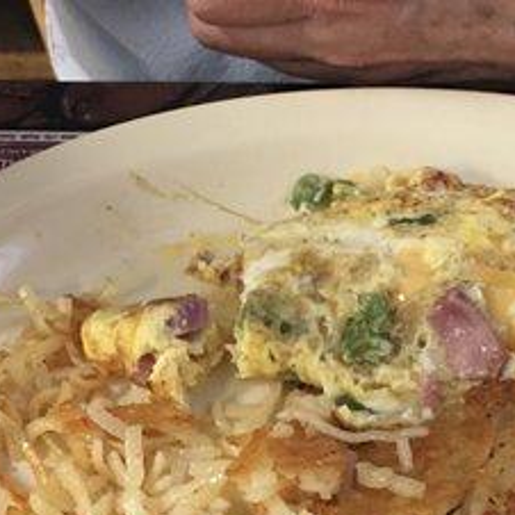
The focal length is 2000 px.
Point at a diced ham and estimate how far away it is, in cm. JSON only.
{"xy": [466, 338], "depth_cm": 58.5}
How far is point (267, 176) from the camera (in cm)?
69.6
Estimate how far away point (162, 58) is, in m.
0.797
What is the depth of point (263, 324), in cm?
59.9
